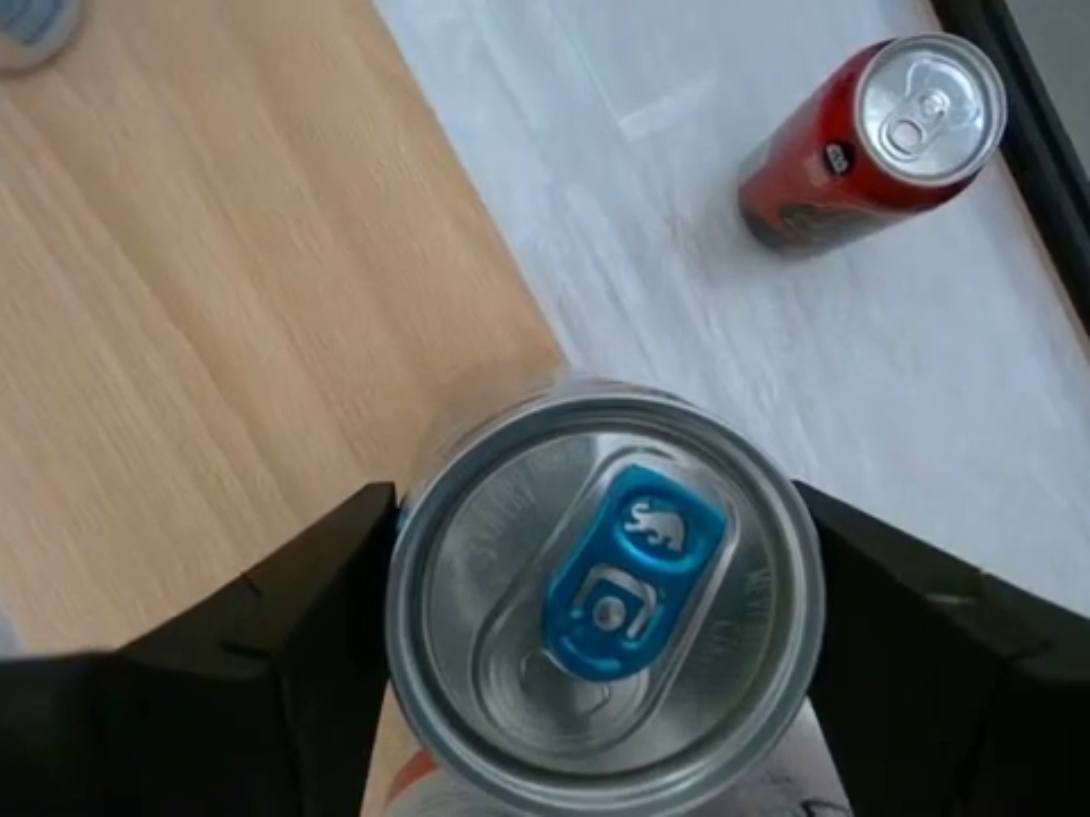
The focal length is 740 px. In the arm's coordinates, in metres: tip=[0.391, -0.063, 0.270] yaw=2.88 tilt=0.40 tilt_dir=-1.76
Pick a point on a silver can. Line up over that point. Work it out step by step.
Silver can: pixel (596, 595)
Spot straight below the gripper: (591, 533)
Error right in the picture ≈ -0.001 m
Error up in the picture ≈ -0.003 m
Picture right, in the arm's axes = (cos(yaw), sin(yaw)) = (cos(2.88), sin(2.88)) = (-0.966, 0.259)
Picture up, in the arm's axes = (-sin(yaw), cos(yaw)) = (-0.259, -0.966)
Move = error right × picture right + error up × picture up = -0.001 × (-0.966, 0.259) + (-0.003) × (-0.259, -0.966) = (0.002, 0.003) m
Goal = tip + move = (0.391, -0.063) + (0.002, 0.003) = (0.393, -0.060) m
Distance to move = √(0.002² + 0.003²) = 0.004 m
Already lined up (within 0.02 m)? 0.004 < 0.02, so yes
